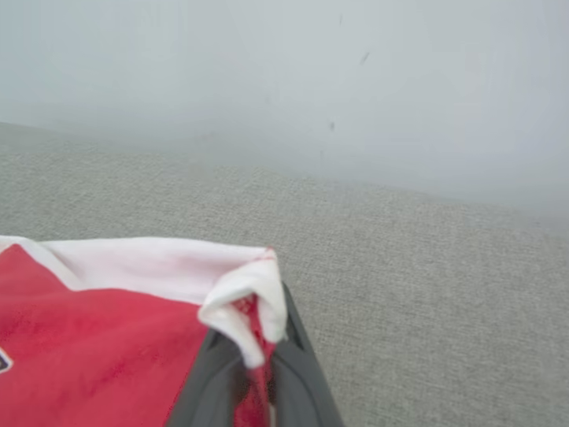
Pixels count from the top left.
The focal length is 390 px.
<question>So how far away from us is the point at x=414, y=229 in this picture?</question>
<answer>Its depth is about 9.8 inches.</answer>
<question>Compare the point at x=448, y=296 with the point at x=121, y=112: which one is closer to the camera?</question>
<answer>The point at x=448, y=296 is the nearer one.</answer>
<question>Compute the depth of the point at x=501, y=220 in camera coordinates.</question>
<answer>I'd estimate 10.5 inches.</answer>
